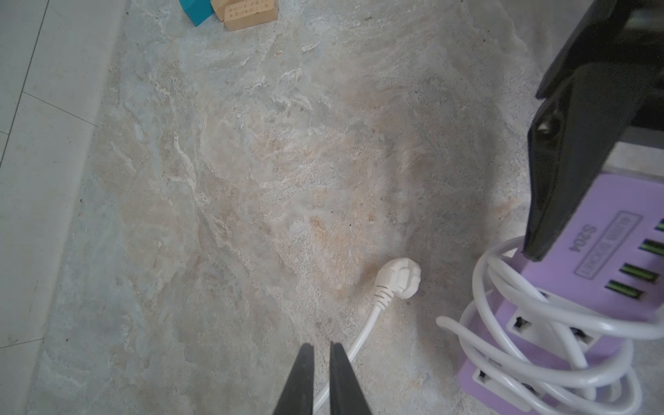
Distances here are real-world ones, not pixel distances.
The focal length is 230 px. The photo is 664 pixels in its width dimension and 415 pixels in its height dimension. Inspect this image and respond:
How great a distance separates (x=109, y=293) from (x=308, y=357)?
0.369 m

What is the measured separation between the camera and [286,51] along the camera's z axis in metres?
0.309

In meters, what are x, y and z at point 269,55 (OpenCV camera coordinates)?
(-0.073, -0.205, 0.315)

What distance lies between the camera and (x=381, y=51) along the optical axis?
0.912ft

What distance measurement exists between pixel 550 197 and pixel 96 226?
1.620ft

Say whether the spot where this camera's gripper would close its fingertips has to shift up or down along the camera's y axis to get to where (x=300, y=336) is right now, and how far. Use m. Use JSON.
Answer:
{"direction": "down", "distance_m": 0.067}

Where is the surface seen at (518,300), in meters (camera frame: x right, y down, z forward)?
(0.107, 0.043, 0.127)

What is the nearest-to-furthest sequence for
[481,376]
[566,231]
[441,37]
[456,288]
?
[566,231] → [481,376] → [456,288] → [441,37]

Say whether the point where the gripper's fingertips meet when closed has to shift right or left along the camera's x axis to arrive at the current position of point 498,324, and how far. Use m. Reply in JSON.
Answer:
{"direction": "right", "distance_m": 0.104}

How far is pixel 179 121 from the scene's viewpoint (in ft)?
1.089

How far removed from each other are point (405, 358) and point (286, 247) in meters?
0.158

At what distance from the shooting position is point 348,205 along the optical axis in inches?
10.10

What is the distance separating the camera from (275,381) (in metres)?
0.244

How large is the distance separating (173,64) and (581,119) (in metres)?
0.457

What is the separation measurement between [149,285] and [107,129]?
248 mm

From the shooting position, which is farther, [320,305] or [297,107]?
[297,107]

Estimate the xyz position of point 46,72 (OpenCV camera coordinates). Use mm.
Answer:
(-397, -196, 334)

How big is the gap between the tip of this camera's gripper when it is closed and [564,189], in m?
0.126

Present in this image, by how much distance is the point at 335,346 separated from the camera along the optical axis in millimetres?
88

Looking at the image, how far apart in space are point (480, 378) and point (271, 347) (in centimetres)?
19.0

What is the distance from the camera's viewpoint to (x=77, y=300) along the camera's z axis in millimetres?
325

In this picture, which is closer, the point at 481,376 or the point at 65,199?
the point at 481,376

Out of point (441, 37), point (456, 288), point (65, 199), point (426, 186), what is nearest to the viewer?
point (456, 288)

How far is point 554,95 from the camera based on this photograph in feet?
0.354

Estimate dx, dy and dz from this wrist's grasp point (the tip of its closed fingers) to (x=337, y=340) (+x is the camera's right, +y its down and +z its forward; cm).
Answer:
(1.4, 6.7, 14.1)

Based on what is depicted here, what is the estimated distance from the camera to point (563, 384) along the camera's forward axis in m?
0.118
